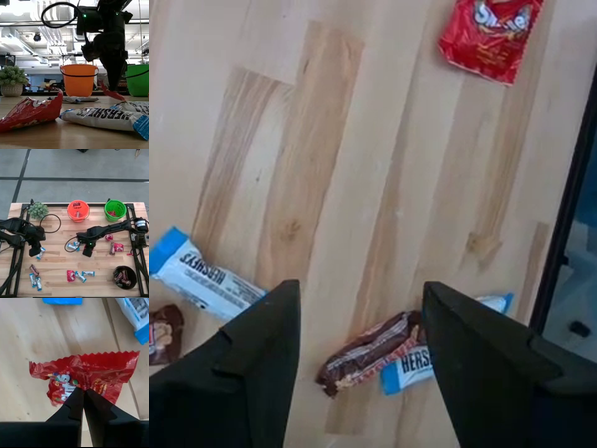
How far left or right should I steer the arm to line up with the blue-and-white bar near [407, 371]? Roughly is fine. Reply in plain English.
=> From here, 2in right.
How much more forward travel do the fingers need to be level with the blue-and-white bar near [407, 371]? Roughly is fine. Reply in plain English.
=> About 7in.
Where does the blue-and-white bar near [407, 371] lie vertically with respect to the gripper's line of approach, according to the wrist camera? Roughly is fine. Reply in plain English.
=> Roughly 6in down.
